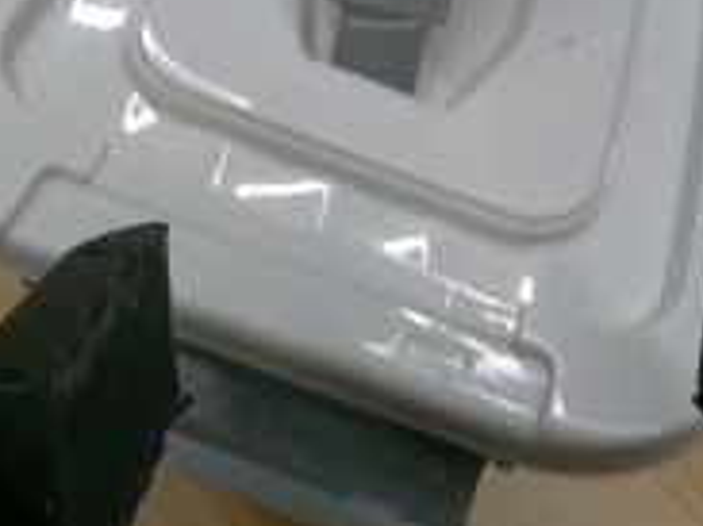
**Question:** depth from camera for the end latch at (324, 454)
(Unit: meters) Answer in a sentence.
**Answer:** The camera sees the end latch at (324, 454) at a depth of 0.17 m.

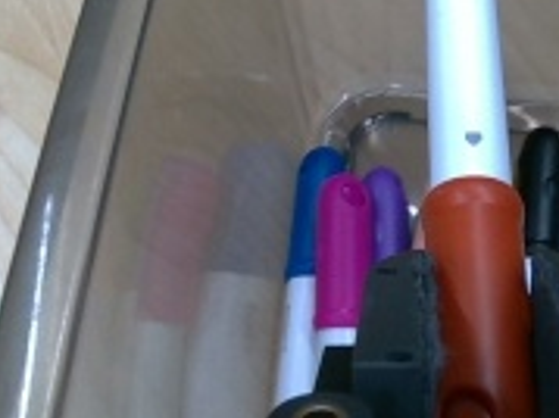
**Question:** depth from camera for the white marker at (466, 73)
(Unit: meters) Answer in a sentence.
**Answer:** The camera sees the white marker at (466, 73) at a depth of 0.12 m.

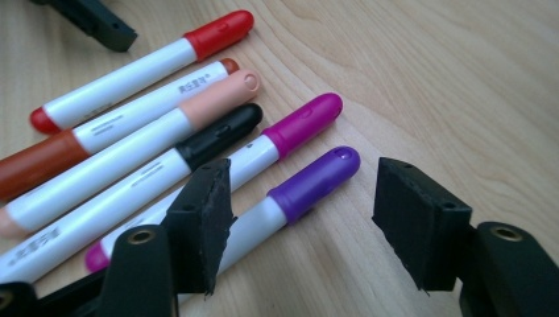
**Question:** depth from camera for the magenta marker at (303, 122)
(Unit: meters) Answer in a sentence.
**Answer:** The camera sees the magenta marker at (303, 122) at a depth of 0.14 m.

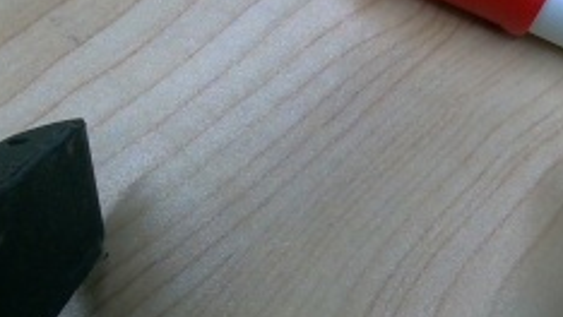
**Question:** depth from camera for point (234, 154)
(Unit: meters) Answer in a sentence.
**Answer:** The camera sees point (234, 154) at a depth of 0.10 m.

